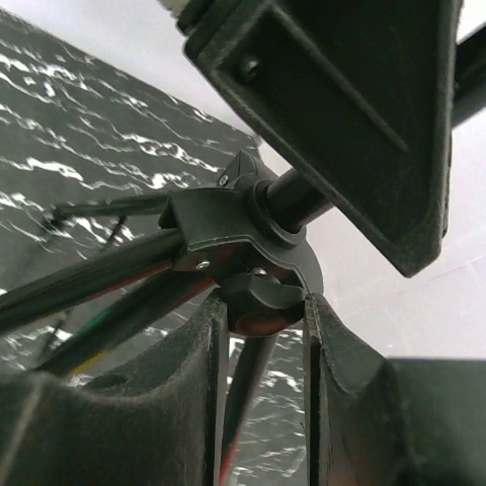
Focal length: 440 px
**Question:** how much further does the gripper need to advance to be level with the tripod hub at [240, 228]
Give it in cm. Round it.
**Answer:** About 1 centimetre.

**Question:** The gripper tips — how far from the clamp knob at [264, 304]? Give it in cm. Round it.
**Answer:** About 2 centimetres.

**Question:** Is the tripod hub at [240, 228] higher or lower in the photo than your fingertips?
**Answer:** In the photo, the tripod hub at [240, 228] appears higher than the fingertips.

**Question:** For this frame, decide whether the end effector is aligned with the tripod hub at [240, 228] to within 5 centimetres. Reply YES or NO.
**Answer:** YES.

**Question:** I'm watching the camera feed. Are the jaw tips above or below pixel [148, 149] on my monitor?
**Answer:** The jaw tips appear below pixel [148, 149] in the photo.

